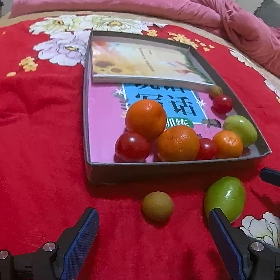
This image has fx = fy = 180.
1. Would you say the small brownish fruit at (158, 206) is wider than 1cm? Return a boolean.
True
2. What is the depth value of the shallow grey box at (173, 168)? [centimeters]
15cm
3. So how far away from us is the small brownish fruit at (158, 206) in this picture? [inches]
6in
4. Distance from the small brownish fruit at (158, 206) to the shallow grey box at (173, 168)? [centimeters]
4cm
